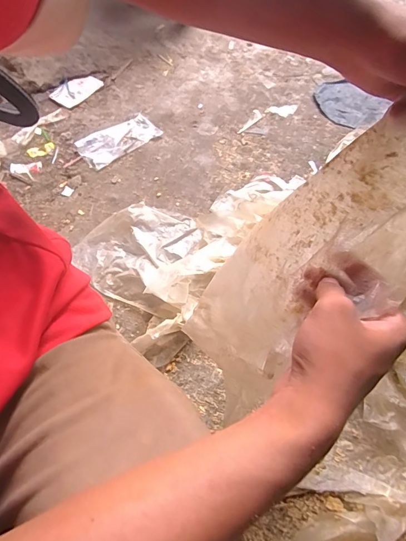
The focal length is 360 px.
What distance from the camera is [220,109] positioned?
1.162m

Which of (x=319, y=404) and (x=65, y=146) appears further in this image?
(x=65, y=146)

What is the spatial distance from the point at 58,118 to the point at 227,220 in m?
0.679

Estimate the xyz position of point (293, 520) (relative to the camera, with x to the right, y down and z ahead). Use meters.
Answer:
(0.163, 0.450, 0.654)

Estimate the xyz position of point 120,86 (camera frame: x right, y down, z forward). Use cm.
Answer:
(-27.1, -60.8, 120.5)

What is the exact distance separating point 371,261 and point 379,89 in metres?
0.144

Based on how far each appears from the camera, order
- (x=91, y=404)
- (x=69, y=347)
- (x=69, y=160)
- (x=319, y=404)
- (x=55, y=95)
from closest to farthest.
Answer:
(x=319, y=404), (x=91, y=404), (x=69, y=347), (x=69, y=160), (x=55, y=95)

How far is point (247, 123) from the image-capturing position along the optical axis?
3.758ft

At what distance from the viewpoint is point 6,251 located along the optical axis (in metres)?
0.303

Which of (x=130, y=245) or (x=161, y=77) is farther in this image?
(x=161, y=77)

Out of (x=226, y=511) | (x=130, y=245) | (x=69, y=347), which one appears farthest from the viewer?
(x=130, y=245)

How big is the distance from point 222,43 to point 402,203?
54.19 inches

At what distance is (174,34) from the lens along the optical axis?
1.388 m

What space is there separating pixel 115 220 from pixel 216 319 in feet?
1.857

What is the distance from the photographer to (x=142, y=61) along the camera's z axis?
1277mm

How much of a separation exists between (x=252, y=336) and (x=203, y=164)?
0.781m

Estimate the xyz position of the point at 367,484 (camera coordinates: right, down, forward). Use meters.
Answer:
(0.302, 0.391, 0.666)

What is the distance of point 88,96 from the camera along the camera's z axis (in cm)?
119.9

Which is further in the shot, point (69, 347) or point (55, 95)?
point (55, 95)

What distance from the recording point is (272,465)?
0.197 metres

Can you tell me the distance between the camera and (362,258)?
0.935 ft

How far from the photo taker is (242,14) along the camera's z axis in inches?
11.10

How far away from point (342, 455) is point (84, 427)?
0.621 meters
